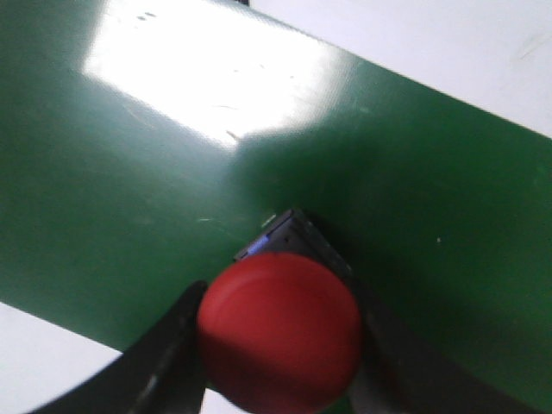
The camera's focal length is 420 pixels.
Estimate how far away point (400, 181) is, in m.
0.168
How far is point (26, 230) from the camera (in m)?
0.173
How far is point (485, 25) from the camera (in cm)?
23.2
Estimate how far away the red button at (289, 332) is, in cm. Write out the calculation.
Actual size ≈ 3.5 cm
Edges: (198, 332), (361, 332)
Size in the image = 361 − 198 = 163 px
Distance = focal length × actual size ÷ size in the image = 420 × 3.5 ÷ 163 = 9.0 cm
